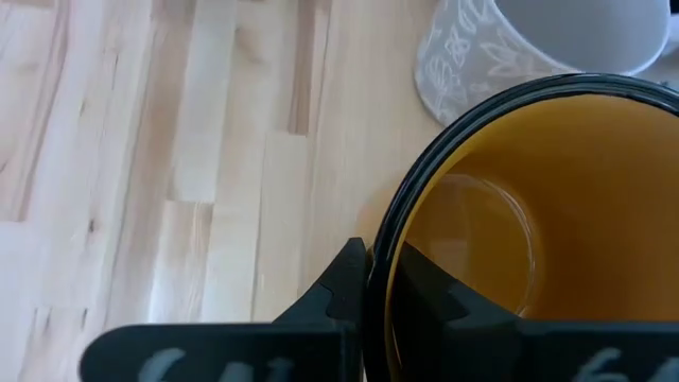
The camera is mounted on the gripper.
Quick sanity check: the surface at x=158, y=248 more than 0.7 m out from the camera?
no
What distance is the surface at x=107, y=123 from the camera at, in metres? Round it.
I'd say 0.33 m.
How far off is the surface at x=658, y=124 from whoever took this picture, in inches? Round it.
That's 4 in.
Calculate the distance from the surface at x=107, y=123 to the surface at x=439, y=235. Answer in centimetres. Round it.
Estimated: 34 cm.
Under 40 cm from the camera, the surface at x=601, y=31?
yes
